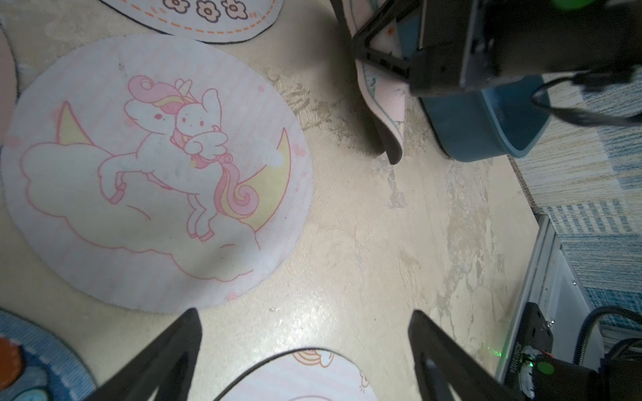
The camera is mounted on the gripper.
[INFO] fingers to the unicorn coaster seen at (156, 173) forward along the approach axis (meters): 0.069
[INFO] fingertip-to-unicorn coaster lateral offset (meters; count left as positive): 0.096
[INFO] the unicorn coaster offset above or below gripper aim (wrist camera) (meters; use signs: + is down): -0.036
